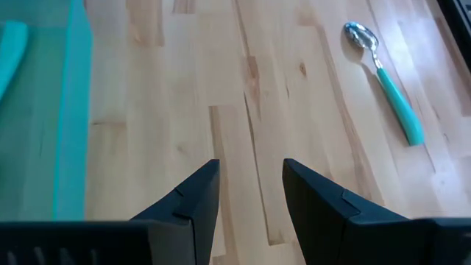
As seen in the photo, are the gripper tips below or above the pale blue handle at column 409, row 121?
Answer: below
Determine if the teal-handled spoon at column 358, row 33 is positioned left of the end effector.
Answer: no
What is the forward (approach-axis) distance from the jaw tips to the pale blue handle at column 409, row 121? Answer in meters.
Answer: 0.191 meters
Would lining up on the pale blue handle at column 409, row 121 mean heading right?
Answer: yes
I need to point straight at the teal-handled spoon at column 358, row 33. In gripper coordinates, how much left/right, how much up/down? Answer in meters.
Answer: right: 0.165 meters and up: 0.069 meters
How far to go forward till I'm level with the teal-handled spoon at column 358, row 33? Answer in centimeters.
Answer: 26.9 centimeters
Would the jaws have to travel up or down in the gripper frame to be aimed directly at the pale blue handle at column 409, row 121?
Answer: down
